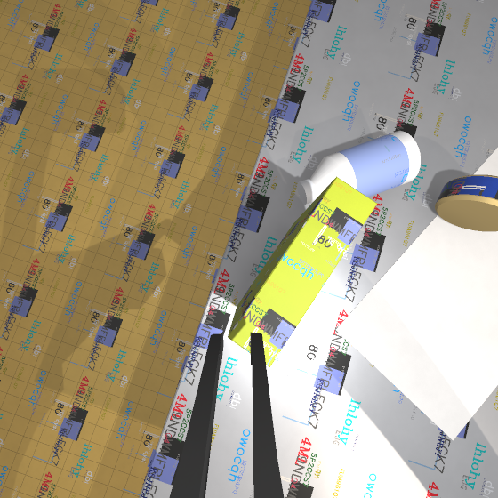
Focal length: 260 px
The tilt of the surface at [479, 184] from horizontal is 43°.
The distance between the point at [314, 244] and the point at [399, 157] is 20.9cm.
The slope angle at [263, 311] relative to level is 0°.
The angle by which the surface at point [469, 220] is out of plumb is 0°.
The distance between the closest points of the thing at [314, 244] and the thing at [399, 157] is 2.3cm.
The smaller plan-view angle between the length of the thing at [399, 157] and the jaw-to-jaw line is 19°.
